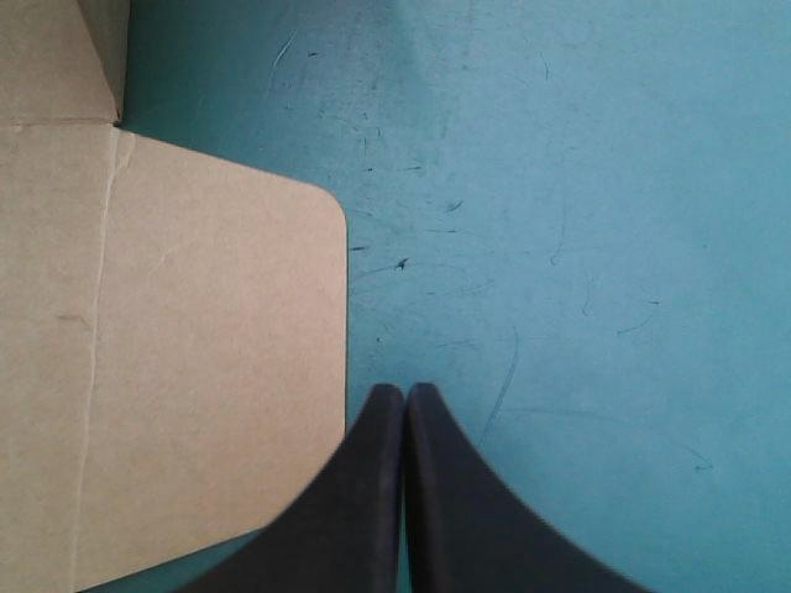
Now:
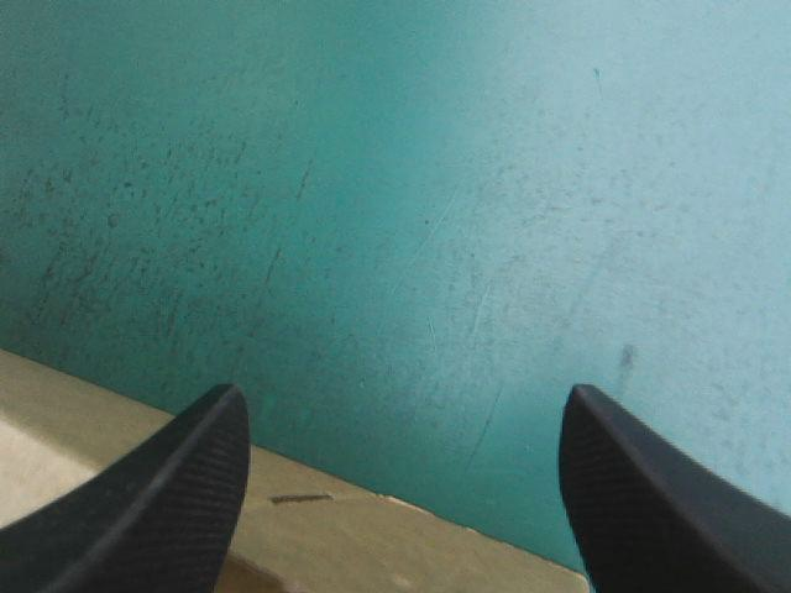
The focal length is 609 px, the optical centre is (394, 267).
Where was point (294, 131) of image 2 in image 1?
out of view
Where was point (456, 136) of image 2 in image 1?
out of view
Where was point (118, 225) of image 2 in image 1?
out of view
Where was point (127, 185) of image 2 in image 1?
out of view
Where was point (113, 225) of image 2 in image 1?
out of view
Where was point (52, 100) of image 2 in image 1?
out of view
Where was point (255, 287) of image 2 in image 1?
out of view
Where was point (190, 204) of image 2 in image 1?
out of view
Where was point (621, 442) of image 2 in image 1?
on the gripper
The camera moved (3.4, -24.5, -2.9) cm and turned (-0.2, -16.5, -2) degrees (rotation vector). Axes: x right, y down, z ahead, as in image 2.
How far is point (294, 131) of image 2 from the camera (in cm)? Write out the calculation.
Same point in image 1: out of view, so can't triangulate
Depth by eye: about 36.4 cm
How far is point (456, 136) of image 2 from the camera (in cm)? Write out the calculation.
Same point in image 1: out of view, so can't triangulate
Depth by eye: about 33.6 cm
